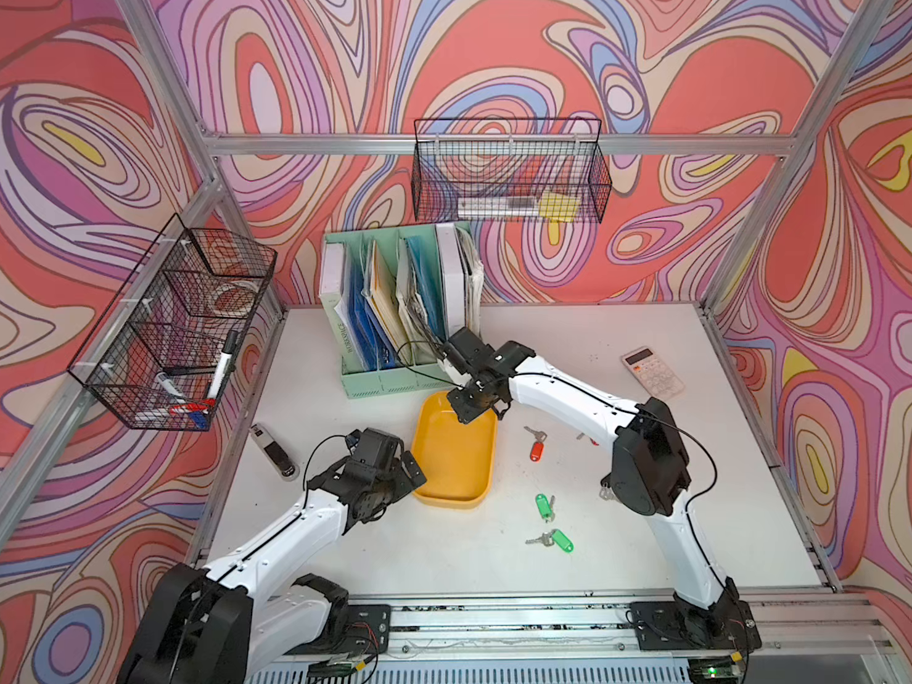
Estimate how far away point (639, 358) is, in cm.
110.0
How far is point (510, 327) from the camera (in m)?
1.215
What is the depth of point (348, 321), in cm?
90.5
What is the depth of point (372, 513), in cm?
78.4
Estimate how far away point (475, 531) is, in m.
0.863
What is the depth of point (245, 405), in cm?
108.9
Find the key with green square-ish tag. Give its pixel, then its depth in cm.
(555, 536), 84.7 cm
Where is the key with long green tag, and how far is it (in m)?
(546, 506), 0.889 m
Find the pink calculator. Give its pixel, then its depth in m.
(647, 362), 1.088 m
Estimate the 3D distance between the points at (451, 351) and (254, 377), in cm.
65.9
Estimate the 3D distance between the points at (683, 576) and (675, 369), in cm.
56.6
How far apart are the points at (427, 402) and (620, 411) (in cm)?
48.6
